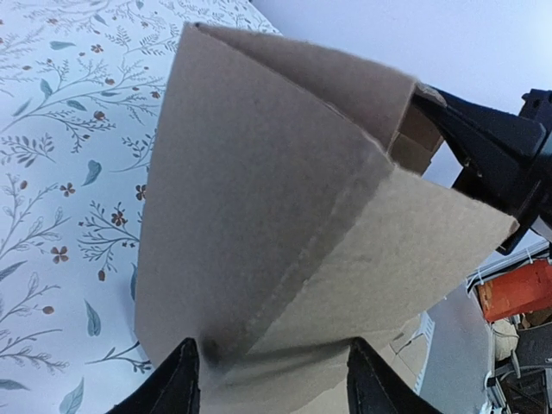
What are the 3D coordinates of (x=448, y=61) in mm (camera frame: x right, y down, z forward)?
(392, -317, 530)

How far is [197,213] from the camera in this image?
0.277 ft

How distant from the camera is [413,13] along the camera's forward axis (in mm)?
521

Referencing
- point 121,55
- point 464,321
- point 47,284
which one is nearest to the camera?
point 47,284

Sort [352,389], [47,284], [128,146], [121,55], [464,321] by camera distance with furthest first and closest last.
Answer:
1. [464,321]
2. [121,55]
3. [128,146]
4. [47,284]
5. [352,389]

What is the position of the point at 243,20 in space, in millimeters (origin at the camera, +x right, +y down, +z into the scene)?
(-65, -394, 551)

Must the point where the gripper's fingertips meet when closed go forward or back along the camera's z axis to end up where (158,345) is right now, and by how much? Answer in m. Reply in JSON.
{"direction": "forward", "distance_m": 0.050}

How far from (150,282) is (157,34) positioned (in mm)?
374

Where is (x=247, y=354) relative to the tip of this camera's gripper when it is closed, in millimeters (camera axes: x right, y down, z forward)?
(-8, -6, -11)

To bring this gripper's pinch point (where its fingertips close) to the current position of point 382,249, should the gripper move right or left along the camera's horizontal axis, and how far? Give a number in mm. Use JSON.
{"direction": "right", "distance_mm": 24}

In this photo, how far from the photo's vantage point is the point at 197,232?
8.6 centimetres

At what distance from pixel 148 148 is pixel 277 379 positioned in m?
0.237

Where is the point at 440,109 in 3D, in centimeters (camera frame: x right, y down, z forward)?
(8.5, -4.7, 12.9)

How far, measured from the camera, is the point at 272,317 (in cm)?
7.0

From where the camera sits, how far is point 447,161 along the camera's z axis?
638mm

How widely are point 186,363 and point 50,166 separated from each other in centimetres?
21.1

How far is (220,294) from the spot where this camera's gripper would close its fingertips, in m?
0.031

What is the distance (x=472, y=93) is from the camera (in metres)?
0.530

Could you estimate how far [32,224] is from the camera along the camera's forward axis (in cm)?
16.8

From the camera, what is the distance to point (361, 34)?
0.608m

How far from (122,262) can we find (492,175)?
25.4cm

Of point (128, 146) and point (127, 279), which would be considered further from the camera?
point (128, 146)

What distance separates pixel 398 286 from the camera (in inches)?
3.19

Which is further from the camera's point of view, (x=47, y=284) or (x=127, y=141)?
(x=127, y=141)

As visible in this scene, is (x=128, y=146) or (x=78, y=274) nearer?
(x=78, y=274)

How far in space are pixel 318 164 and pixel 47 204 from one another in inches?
8.81

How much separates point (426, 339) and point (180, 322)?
0.471 m
